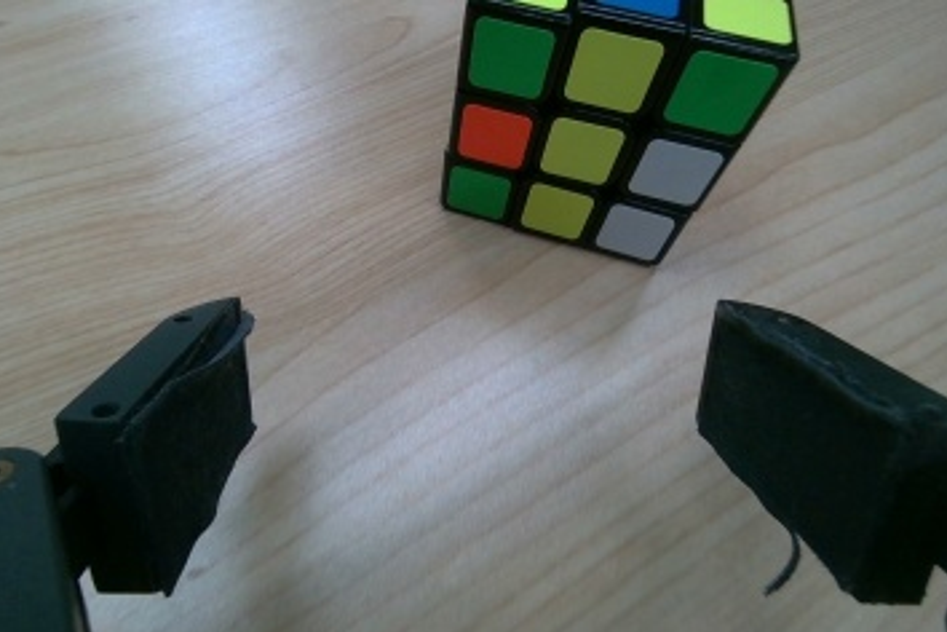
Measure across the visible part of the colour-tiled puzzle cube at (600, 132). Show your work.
Real size ≈ 5.7 cm
Edges: (453, 132), (747, 132)
Size in pixels = 747 − 453 = 294 px
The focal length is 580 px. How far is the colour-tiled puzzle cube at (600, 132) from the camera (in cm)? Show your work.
Distance from the camera = focal length × real size / size in pixels = 580 × 5.7 / 294 = 11.2 cm
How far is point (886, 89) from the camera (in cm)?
17.9
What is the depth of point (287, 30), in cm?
18.6
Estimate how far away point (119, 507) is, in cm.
6.4
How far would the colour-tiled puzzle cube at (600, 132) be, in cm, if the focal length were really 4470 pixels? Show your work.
Distance from the camera = focal length × real size / size in pixels = 4470 × 5.7 / 294 = 86.7 cm
